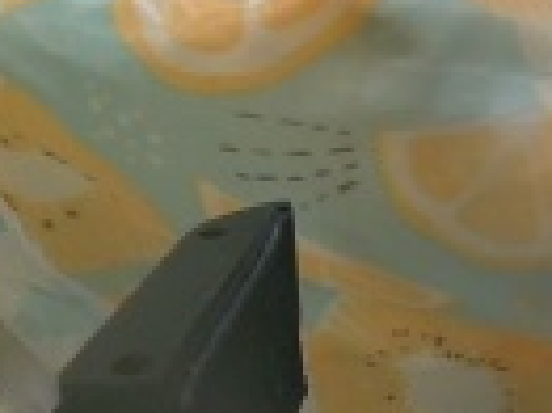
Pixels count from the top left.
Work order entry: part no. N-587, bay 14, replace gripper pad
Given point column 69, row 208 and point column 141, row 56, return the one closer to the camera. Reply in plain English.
That's point column 141, row 56.
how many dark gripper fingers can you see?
Just one.
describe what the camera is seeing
A dark, pointed gripper finger is in front of a soft-looking, fruit-patterned surface in orange and pale green-blue, and the image is rather blurry.
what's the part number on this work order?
N-587
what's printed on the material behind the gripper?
It has a fruit print with orange citrus slices and dark seed-like marks on a pale green-blue background.
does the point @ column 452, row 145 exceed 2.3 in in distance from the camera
Yep.
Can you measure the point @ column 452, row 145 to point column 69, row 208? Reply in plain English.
I get 2.5 in.
